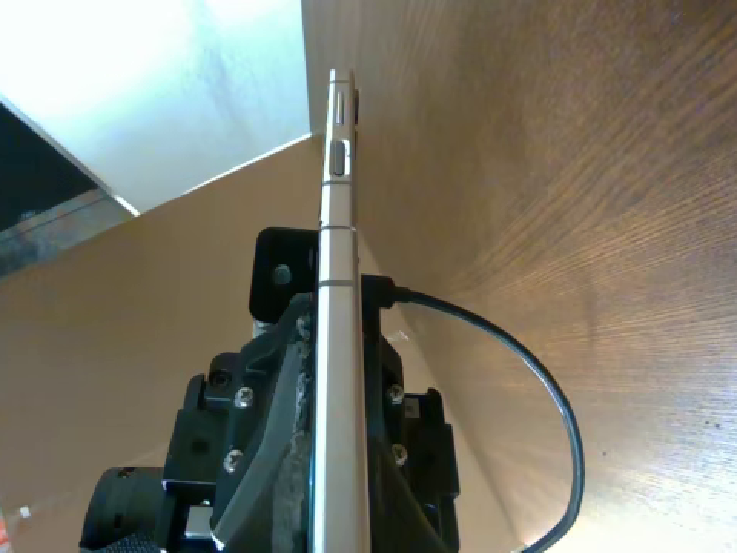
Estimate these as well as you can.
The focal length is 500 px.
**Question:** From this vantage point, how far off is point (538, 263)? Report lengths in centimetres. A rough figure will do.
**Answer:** 36 centimetres.

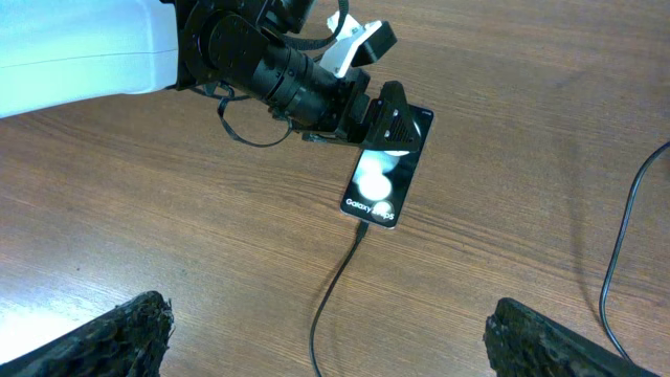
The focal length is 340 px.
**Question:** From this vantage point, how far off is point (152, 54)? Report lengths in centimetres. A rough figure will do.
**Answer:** 18 centimetres.

